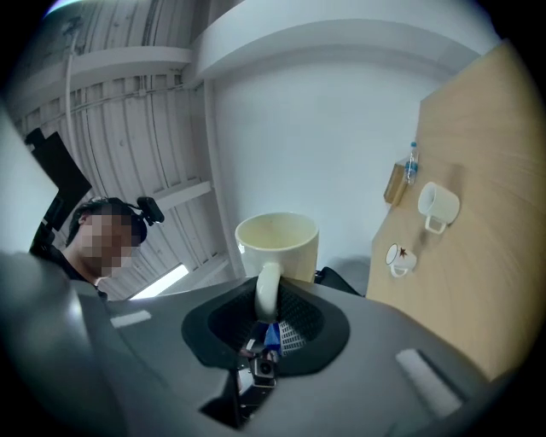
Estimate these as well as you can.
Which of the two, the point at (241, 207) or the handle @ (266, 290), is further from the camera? The point at (241, 207).
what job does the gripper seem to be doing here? it seems to be picking up or moving a mug.
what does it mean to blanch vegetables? boil briefly, then cool in ice water
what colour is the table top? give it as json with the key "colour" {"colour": "light brown"}
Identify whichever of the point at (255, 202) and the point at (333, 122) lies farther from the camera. The point at (255, 202).
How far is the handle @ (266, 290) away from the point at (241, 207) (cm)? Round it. 160 centimetres.
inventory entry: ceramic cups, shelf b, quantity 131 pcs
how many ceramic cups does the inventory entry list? 131 pcs
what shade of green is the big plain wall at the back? it's not green, it's white
